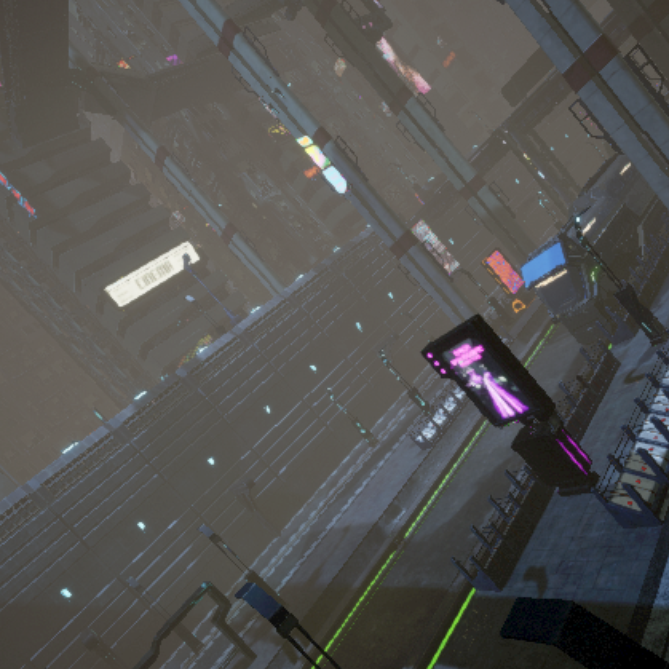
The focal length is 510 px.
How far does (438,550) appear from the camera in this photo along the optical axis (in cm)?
1987

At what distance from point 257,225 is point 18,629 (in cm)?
4874

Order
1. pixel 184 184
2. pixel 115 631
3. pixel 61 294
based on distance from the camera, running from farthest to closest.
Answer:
pixel 61 294 → pixel 184 184 → pixel 115 631

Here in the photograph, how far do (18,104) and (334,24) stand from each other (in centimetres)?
2831

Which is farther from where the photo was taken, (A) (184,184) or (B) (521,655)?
(A) (184,184)

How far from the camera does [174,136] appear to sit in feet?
213

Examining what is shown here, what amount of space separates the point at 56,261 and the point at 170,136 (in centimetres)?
2368

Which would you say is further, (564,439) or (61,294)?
(61,294)

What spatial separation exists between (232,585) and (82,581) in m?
9.32

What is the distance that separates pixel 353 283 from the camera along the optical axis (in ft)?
160

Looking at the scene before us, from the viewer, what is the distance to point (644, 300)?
22.0 metres

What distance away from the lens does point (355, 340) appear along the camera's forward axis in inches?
1829

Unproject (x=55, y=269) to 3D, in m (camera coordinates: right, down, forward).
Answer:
(-27.85, -6.25, 52.84)

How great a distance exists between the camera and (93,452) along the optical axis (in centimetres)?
3377

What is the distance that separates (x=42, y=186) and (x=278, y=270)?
2614 cm

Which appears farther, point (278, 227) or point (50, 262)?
point (278, 227)

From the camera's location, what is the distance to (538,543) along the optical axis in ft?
45.1

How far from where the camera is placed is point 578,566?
1190cm

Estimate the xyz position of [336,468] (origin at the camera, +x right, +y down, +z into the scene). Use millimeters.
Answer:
(151, 10998, 40578)

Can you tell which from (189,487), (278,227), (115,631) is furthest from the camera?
(278,227)

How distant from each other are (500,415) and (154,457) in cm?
2731

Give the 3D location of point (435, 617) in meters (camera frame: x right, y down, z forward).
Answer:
(3.11, 8.78, 14.97)

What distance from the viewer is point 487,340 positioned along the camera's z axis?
44.7ft
